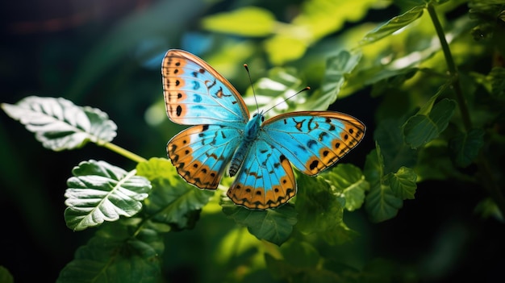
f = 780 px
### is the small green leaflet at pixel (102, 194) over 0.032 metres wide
No

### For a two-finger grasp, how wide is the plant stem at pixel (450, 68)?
0.002 metres

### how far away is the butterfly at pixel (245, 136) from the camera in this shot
0.228 metres

